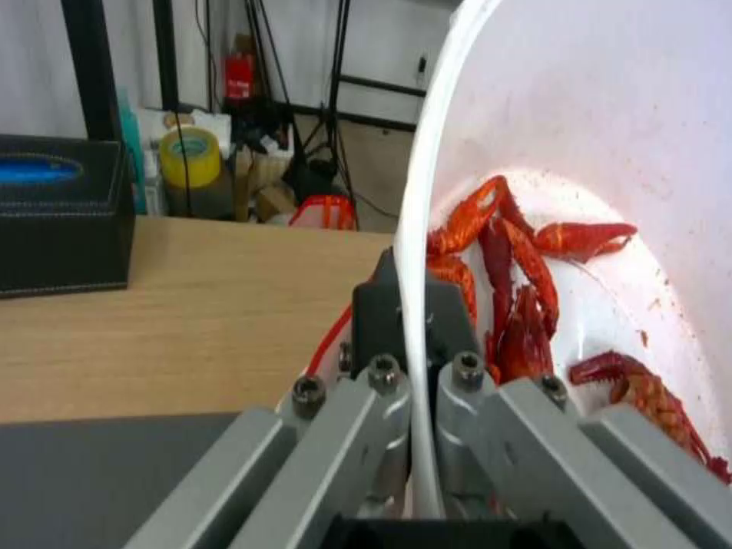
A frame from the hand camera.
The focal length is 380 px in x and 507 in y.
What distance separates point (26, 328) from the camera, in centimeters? Roughly 41.0 centimeters
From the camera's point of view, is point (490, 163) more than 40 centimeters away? No
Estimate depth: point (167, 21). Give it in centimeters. Roughly 103.0 centimeters
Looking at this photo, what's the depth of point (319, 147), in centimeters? Roughly 234.6 centimeters
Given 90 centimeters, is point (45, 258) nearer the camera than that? Yes
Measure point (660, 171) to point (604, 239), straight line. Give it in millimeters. Roughly 40 millimeters
